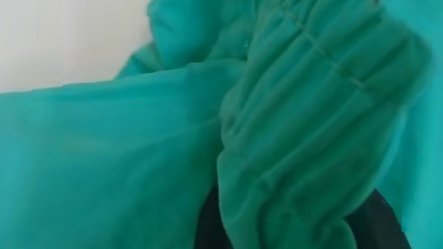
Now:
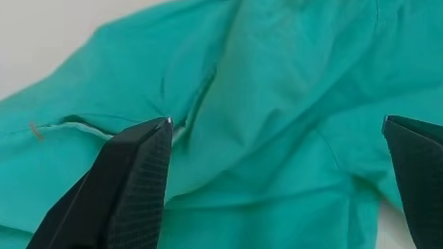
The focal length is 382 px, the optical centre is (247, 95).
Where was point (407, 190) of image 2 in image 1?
on the gripper
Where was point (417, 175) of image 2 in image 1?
on the gripper
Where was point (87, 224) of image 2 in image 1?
on the gripper
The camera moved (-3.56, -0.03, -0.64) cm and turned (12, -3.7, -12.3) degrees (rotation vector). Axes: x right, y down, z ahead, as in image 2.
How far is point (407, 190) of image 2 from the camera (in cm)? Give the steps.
Match in image 1: it moves with the camera, so can't triangulate
Estimated depth ≈ 9.1 cm
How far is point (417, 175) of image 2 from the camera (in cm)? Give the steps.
Match in image 1: it moves with the camera, so can't triangulate
Estimated depth ≈ 8.5 cm
